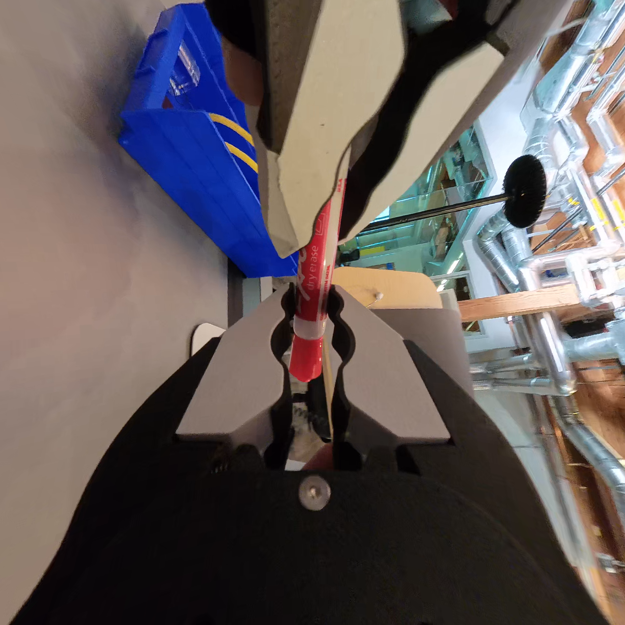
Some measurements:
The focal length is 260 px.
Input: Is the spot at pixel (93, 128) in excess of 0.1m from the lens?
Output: yes
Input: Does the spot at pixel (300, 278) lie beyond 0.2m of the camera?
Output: no
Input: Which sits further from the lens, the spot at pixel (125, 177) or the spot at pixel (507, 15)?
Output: the spot at pixel (125, 177)
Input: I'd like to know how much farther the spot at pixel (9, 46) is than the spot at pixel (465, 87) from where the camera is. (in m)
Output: about 0.09m
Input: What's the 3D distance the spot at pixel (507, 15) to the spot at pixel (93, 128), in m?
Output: about 0.30m
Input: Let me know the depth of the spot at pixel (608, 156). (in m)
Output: about 2.20m
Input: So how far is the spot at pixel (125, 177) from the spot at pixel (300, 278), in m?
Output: about 0.25m
